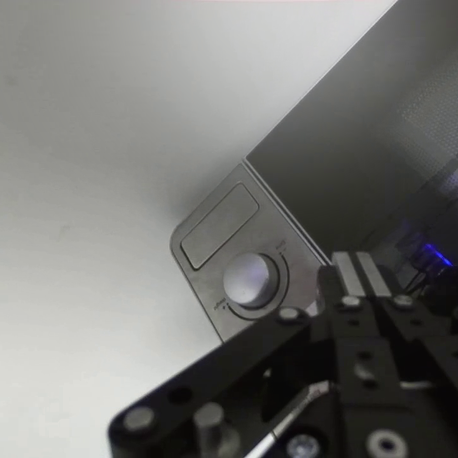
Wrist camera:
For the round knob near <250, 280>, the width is 1.2 in.
